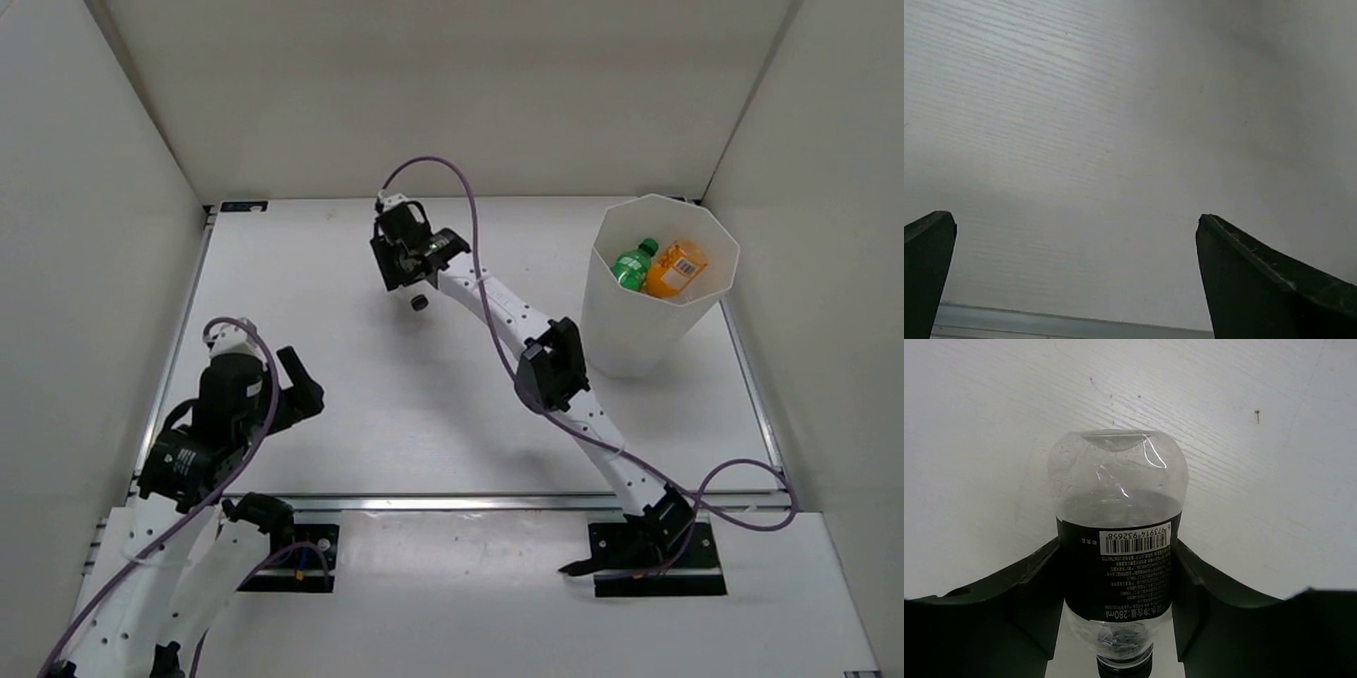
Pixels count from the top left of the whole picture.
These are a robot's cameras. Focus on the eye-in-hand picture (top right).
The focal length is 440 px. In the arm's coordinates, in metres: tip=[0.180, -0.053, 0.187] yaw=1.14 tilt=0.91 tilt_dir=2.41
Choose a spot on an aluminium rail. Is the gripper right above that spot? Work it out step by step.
Aluminium rail: pixel (1076, 332)
Going straight down, the gripper lands at: (995, 189)
Gap right in the picture ≈ 0.062 m
Gap up in the picture ≈ -0.114 m
Picture right, in the arm's axes = (cos(yaw), sin(yaw)) = (cos(1.14), sin(1.14)) = (0.418, 0.909)
Picture up, in the arm's axes = (-sin(yaw), cos(yaw)) = (-0.909, 0.418)
Move = gap right × picture right + gap up × picture up = 0.062 × (0.418, 0.909) + (-0.114) × (-0.909, 0.418) = (0.130, 0.009) m
Goal = tip + move = (0.180, -0.053) + (0.130, 0.009) = (0.310, -0.044) m
Distance to move = √(0.130² + 0.009²) = 0.130 m
Lined up (within 0.02 m)? 0.130 ≥ 0.02, so no
